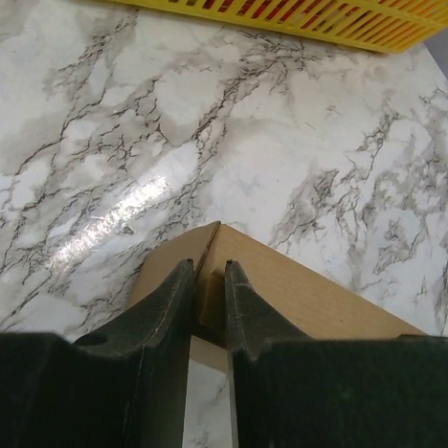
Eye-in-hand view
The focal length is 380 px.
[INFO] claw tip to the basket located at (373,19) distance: 33.3 cm
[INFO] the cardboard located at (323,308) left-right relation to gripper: right
